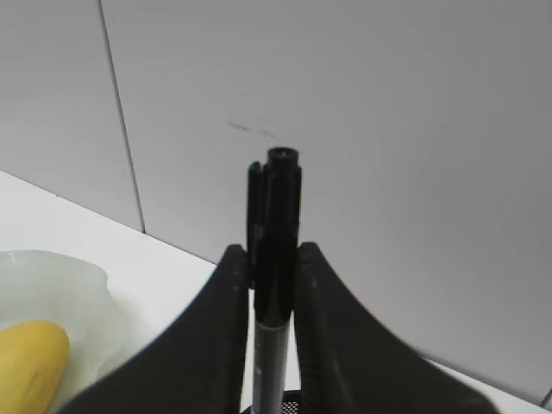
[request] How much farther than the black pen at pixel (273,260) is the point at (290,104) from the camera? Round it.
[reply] The point at (290,104) is 16 centimeters farther back.
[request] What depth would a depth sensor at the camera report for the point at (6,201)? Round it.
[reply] The point at (6,201) sits about 45 centimeters away.
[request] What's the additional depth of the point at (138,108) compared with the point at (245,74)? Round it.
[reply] About 6 centimeters.
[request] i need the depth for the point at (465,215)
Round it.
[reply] Looks like 25 centimeters.
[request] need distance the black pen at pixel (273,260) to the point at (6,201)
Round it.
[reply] I get 45 centimeters.
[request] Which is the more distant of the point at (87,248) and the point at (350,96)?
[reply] The point at (87,248) lies farther out.
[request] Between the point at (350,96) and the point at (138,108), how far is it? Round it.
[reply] Straight line: 18 centimeters.
